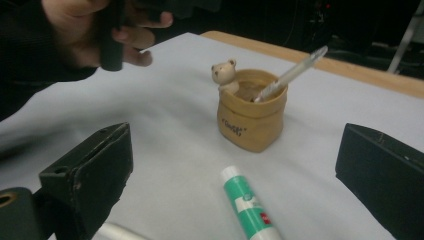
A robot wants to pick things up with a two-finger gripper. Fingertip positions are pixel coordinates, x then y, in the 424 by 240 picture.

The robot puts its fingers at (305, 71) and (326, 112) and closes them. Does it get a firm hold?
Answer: No

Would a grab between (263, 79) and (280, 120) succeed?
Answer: Yes

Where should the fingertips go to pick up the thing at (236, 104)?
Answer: [[197, 88], [254, 87]]

